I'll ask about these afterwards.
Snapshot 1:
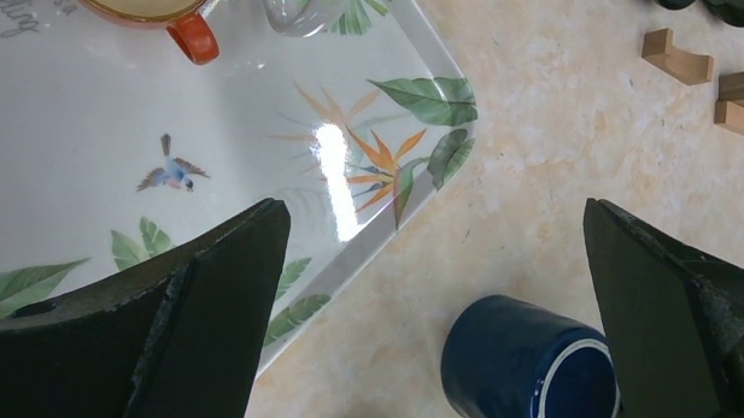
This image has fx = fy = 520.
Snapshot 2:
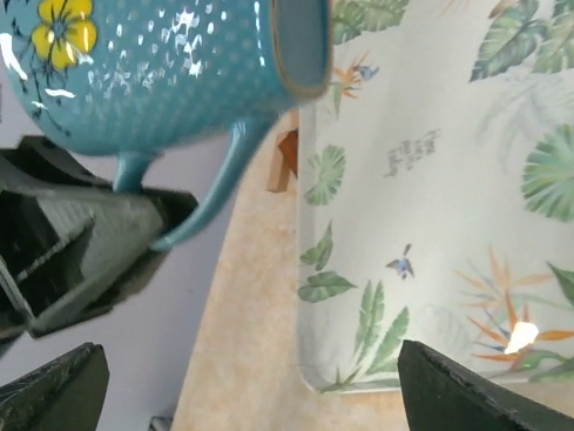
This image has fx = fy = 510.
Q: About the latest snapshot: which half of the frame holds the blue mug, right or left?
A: left
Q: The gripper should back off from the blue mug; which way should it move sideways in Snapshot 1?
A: left
